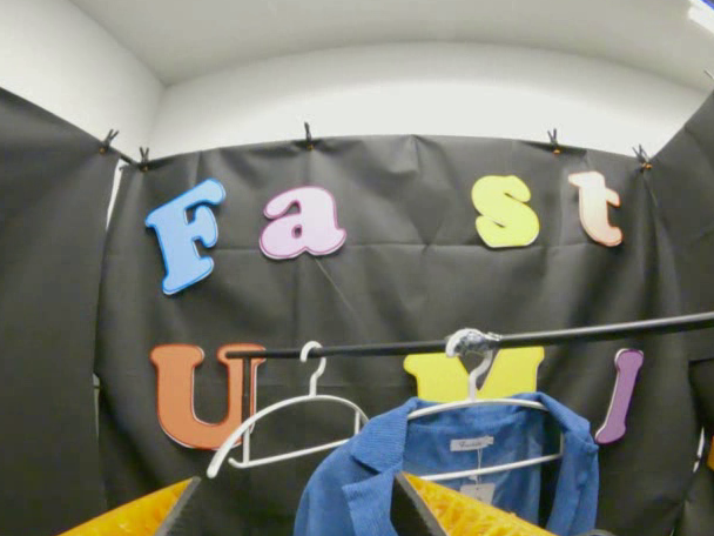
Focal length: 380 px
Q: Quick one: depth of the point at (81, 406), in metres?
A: 0.694 m, roughly.
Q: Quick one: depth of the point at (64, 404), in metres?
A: 0.642 m, roughly.
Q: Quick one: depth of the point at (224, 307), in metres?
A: 0.910 m, roughly.
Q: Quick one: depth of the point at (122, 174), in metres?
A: 1.077 m, roughly.
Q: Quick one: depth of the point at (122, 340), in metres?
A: 0.856 m, roughly.
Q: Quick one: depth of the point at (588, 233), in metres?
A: 0.929 m, roughly.
